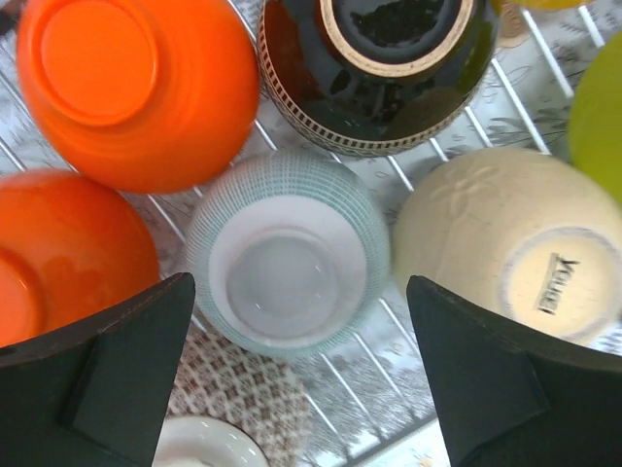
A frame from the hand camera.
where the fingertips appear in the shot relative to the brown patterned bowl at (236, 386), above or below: Above
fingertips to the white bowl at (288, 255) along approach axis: 1.0 centimetres
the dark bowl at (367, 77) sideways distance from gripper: Right by 2.5 centimetres
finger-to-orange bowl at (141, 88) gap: 9.5 centimetres
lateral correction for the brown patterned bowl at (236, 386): Left by 3.3 centimetres
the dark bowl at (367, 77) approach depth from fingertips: 5.2 centimetres
